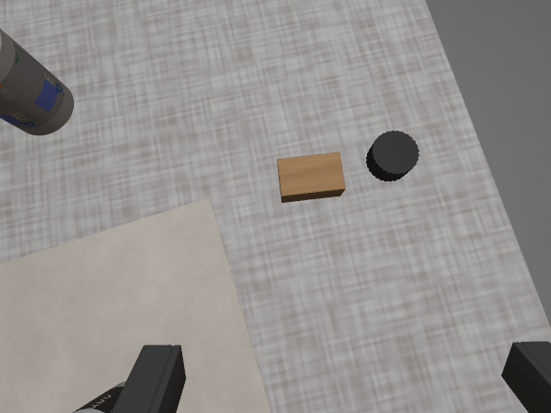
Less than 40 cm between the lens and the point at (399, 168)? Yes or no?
Yes.

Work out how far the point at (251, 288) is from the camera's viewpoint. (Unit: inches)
10.7 in.

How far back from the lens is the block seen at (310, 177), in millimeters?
266 mm.

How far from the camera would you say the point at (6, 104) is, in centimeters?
25.9 cm.

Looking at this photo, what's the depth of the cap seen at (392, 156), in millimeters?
271 mm.

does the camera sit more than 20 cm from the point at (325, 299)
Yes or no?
Yes.

